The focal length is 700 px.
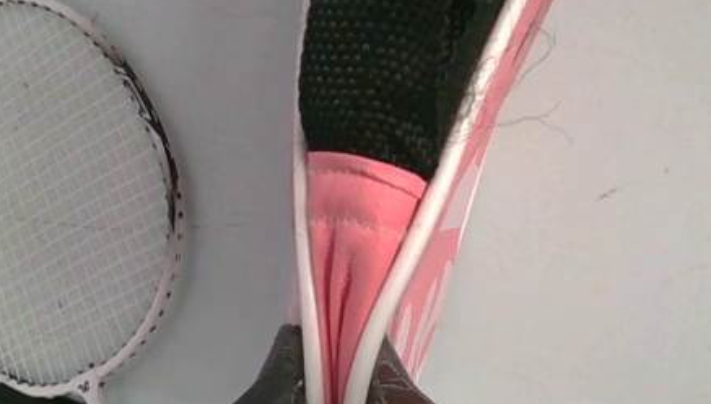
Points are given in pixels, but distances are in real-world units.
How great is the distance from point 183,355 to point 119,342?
0.040 meters

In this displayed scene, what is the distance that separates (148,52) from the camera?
39.4cm

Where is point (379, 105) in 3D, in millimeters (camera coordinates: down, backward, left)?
(-12, -93, -3)

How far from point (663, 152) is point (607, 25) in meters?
0.061

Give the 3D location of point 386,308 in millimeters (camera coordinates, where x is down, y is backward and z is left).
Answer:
(14, -92, -4)

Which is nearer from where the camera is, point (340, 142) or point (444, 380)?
point (340, 142)

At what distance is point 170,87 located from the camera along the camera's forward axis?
1.274 ft

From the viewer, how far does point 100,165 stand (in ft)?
1.311

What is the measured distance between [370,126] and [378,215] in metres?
0.012

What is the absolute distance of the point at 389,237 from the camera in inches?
3.67

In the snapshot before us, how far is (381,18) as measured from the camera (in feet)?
0.293

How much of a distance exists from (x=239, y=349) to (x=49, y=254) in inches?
5.32

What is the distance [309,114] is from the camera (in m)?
0.097

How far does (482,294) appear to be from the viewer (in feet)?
1.077

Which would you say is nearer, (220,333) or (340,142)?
(340,142)

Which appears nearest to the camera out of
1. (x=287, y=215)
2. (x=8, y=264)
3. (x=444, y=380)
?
(x=444, y=380)

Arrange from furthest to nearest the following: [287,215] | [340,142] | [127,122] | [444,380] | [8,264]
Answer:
[8,264] → [127,122] → [287,215] → [444,380] → [340,142]

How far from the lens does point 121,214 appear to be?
1.291 feet

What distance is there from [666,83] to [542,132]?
2.16 inches

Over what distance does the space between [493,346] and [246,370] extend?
13.2 centimetres

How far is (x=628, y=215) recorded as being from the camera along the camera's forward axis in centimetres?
30.9

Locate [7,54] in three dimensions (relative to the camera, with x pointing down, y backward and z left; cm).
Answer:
(-8.8, -42.4, 21.0)

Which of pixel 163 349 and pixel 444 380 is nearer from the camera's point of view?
pixel 444 380
